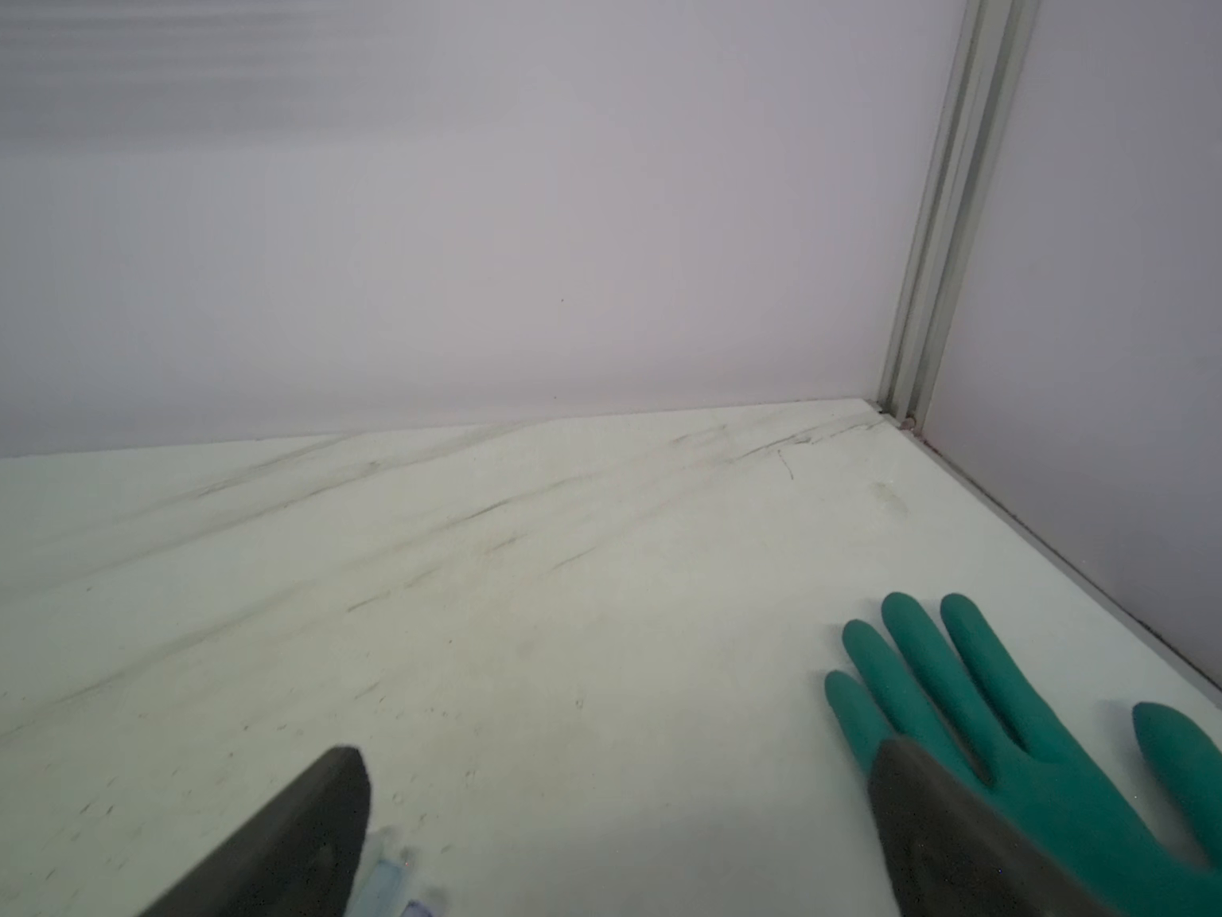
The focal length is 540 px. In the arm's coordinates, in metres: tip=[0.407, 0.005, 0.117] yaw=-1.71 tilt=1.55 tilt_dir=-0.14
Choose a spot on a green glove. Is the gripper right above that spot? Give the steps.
Green glove: at (1014, 727)
Going straight down, the gripper lands: below the image
Error right in the image: about 0.145 m
Error up in the image: about 0.074 m
Image right, in the arm's axes = (cos(yaw), sin(yaw)) = (cos(-1.71), sin(-1.71)) = (-0.139, -0.990)
Image up, in the arm's axes = (-sin(yaw), cos(yaw)) = (0.990, -0.139)
Move = error right * image right + error up * image up = 0.145 * (-0.139, -0.990) + 0.074 * (0.990, -0.139) = (0.053, -0.154) m
Goal = tip + move = (0.407, 0.005) + (0.053, -0.154) = (0.460, -0.149) m
Distance to move = sqrt(0.053^2 + (-0.154)^2) = 0.163 m
Lined up (within 0.02 m)? 0.163 >= 0.02, so no
